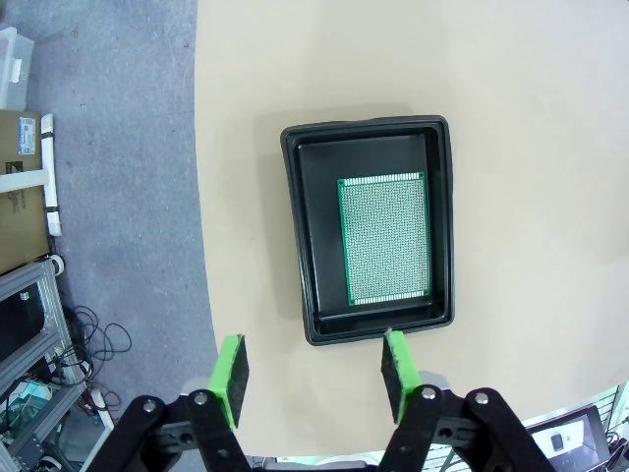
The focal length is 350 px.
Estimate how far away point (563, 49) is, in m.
0.279
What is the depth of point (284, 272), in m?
0.327
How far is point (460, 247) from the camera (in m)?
0.327
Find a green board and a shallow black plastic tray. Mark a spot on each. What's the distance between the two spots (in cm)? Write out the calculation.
Green board: at (383, 206), depth ≈ 31.2 cm
Shallow black plastic tray: at (324, 152), depth ≈ 29.8 cm
Gap across the image ≈ 7.0 cm
Depth gap = 31.2 - 29.8 = 1.4 cm
Total distance = √(gap across the image² + depth gap²) = √(7.0² + 1.4²) = 7.1 cm
